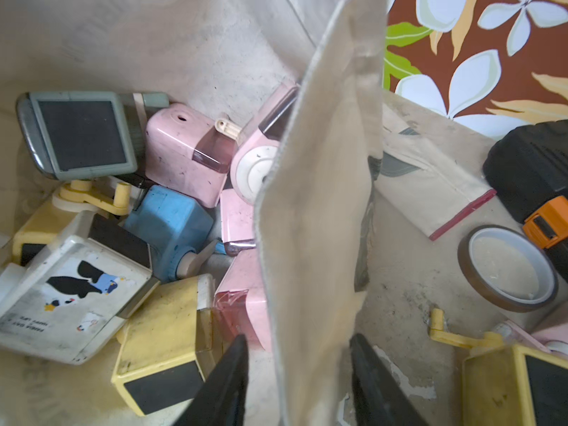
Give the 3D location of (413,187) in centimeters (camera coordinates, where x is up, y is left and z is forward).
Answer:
(3.2, -17.8, 31.5)

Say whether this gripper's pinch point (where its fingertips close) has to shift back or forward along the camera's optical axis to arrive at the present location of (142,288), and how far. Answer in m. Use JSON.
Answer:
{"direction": "forward", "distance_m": 0.074}

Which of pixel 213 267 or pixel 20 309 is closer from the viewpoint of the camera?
pixel 20 309

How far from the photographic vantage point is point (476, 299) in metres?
0.24

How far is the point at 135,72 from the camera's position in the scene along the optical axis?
0.18m

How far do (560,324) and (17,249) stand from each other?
0.42m

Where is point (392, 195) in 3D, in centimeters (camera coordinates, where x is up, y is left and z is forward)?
(2.3, -14.6, 31.1)

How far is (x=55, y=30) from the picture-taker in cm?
14.5

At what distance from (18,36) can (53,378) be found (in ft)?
0.64

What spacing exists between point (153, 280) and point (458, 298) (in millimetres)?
287

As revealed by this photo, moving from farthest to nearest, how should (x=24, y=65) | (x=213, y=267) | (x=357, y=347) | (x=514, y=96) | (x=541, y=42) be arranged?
(x=514, y=96)
(x=541, y=42)
(x=213, y=267)
(x=24, y=65)
(x=357, y=347)

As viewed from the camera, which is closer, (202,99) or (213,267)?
(202,99)

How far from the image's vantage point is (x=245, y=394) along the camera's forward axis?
0.09 meters

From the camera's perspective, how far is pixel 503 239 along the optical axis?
266mm

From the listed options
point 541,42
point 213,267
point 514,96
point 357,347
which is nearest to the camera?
point 357,347

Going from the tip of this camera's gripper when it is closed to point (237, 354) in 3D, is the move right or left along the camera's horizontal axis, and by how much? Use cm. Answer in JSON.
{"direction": "left", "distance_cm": 2.2}

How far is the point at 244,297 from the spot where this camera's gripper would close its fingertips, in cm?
8.6

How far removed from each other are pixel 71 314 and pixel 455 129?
52.4cm

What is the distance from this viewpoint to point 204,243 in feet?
0.85

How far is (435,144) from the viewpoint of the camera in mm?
372

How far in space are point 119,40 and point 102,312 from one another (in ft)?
0.54

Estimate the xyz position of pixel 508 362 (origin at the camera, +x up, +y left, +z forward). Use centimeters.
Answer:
(-9.1, -14.7, 14.6)

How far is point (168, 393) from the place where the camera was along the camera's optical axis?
0.16 m

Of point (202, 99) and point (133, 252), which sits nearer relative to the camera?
point (133, 252)

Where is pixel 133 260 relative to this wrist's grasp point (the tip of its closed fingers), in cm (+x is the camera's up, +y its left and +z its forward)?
(2.1, 10.6, 7.1)

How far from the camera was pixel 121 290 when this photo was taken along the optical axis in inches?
6.39
